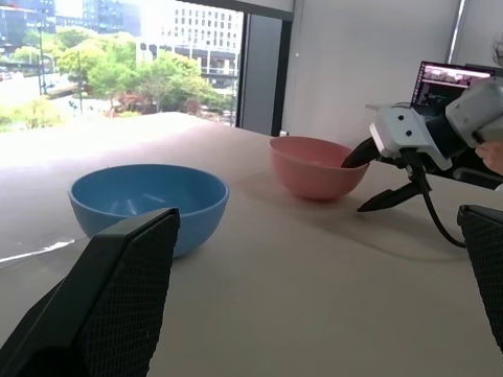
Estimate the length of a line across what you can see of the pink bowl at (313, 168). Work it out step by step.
True size ≈ 11.1 cm
Endpoints: (271, 162), (362, 177)
Apparent size = √((362 − 271)² + (177 − 162)²) = 92 px
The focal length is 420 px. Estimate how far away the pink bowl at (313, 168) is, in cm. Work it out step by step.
Distance = focal length × true size ÷ apparent size = 420 × 11.1 ÷ 92 = 50.7 cm
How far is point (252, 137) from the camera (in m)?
0.792
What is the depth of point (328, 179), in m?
0.486
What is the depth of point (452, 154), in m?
0.411
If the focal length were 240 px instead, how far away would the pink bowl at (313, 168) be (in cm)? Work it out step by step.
Distance = focal length × true size ÷ apparent size = 240 × 11.1 ÷ 92 = 29.0 cm
